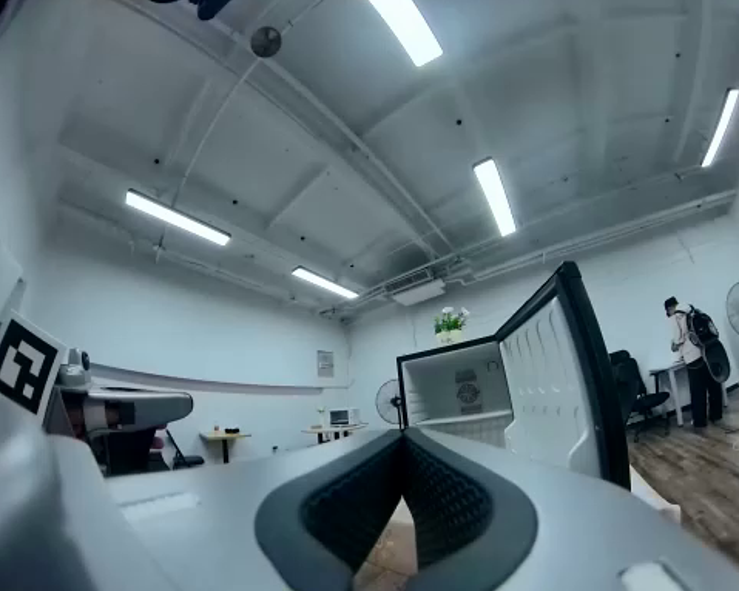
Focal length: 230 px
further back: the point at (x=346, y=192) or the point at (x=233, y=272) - the point at (x=233, y=272)
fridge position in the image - (x=460, y=389)
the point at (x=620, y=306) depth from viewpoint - 2.18 m
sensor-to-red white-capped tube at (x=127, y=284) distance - not visible
